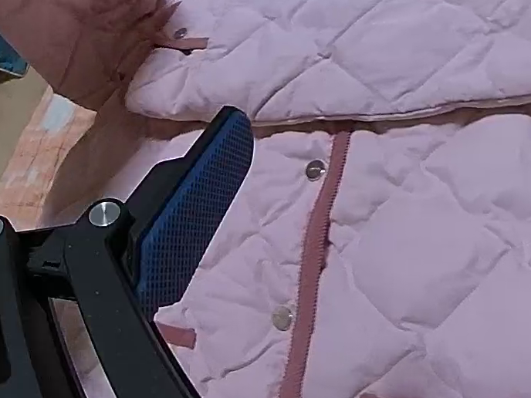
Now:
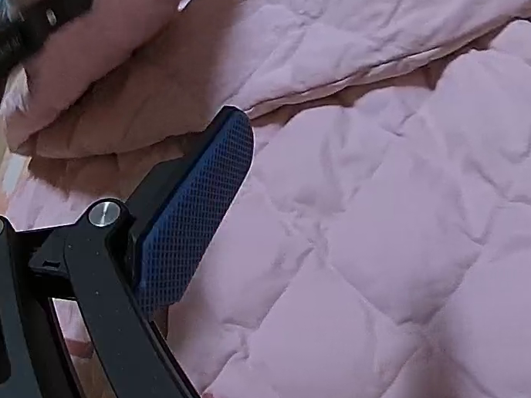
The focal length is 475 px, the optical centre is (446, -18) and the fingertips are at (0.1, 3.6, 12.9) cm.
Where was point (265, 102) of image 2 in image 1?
[453, 103]
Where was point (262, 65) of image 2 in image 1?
[448, 64]
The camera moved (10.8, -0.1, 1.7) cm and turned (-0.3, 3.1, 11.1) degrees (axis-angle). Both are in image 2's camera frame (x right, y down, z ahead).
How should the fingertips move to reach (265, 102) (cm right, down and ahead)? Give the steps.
Same point in image 1: (453, 103)
Lens distortion: too large to triangulate
Depth by eye ≈ 25.6 cm
Right of the camera ≈ -10.5 cm
Down from the camera ≈ 7.0 cm
Offset = (right, down, depth) − fingertips = (-10.5, 7.0, 25.6) − (0.1, 3.6, 12.9) = (-10.6, 3.4, 12.7) cm
Between the fingers? no
